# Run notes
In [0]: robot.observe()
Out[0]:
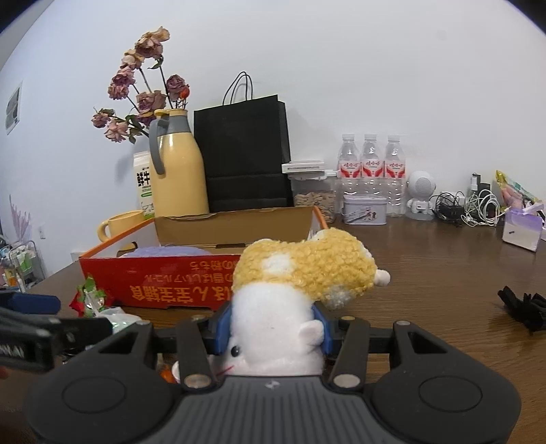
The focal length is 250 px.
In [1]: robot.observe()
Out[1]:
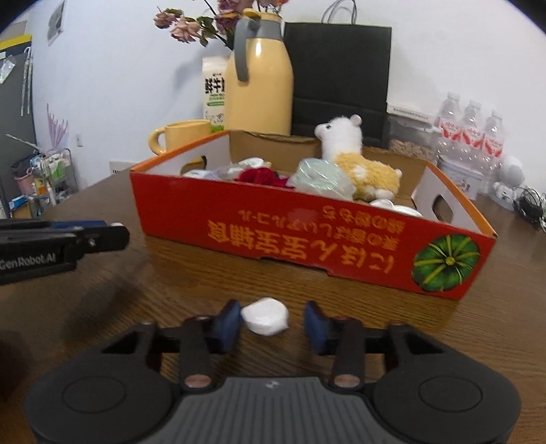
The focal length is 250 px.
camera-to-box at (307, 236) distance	0.190 meters
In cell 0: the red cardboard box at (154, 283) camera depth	0.268 meters
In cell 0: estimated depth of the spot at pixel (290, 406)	0.048 meters
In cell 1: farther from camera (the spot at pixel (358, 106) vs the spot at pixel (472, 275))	The spot at pixel (358, 106)
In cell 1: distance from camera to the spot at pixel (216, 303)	0.179 meters
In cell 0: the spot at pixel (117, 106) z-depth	0.755 meters
